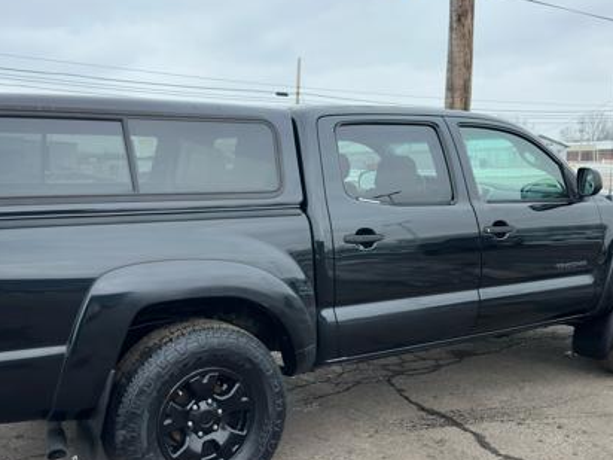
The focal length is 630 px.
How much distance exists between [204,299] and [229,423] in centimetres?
61

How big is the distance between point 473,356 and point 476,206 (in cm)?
178

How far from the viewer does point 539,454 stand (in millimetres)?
3398

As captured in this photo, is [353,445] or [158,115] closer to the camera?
[158,115]

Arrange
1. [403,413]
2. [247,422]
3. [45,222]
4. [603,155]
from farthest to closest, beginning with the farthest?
1. [603,155]
2. [403,413]
3. [247,422]
4. [45,222]

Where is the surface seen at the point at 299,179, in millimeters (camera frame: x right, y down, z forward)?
(-36, -257, 3231)

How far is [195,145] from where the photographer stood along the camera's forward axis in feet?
9.87

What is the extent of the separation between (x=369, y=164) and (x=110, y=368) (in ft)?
5.75

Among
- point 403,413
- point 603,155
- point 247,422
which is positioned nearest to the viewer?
point 247,422

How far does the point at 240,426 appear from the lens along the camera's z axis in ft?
9.81

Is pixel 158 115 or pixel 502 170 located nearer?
pixel 158 115

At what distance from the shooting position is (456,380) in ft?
14.9

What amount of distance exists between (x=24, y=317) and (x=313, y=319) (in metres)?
1.34

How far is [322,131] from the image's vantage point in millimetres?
3369

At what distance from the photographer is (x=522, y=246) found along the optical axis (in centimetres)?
391

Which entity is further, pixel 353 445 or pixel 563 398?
pixel 563 398

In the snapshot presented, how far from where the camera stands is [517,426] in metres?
3.76

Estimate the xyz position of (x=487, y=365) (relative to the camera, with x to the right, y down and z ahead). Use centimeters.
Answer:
(138, 104, 487)

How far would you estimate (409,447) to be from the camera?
3.49 m

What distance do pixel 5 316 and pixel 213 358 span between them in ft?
2.89

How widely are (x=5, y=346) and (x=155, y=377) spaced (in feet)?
2.00

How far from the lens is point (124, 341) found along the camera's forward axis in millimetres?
2789

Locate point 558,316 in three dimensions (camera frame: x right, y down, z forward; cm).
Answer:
(167, 57, 424)
